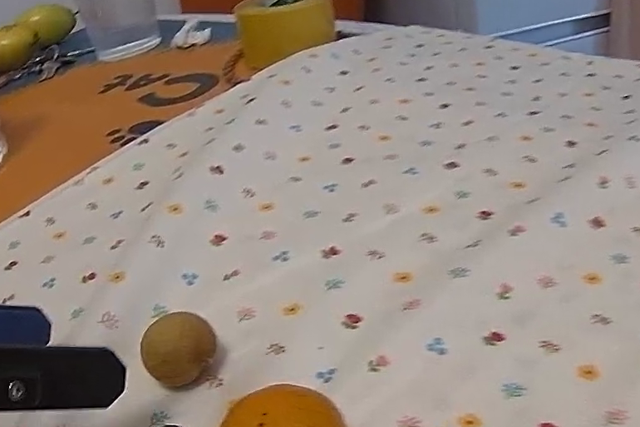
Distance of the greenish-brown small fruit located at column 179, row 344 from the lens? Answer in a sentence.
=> The camera is separated from the greenish-brown small fruit located at column 179, row 344 by 21.4 cm.
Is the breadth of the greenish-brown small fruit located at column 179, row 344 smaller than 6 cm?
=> Yes
